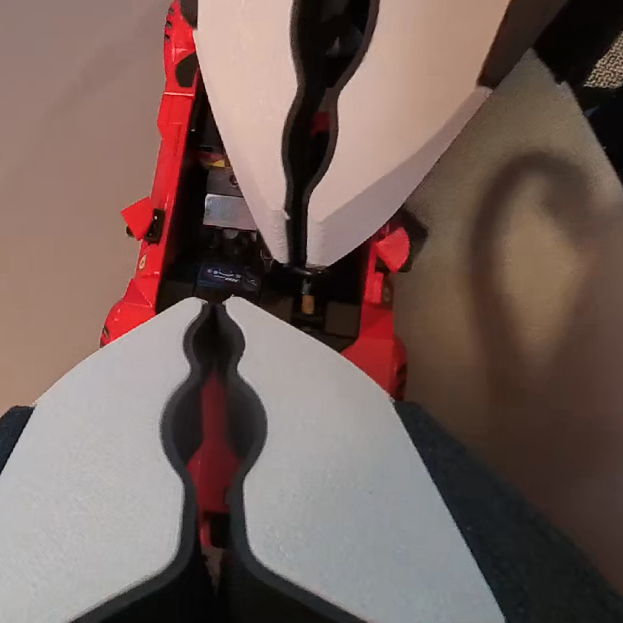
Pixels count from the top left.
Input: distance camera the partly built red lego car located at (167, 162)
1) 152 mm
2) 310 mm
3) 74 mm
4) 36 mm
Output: 1
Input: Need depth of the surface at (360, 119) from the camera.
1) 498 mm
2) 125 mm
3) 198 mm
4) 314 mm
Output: 2
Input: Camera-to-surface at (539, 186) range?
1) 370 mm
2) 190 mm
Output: 2
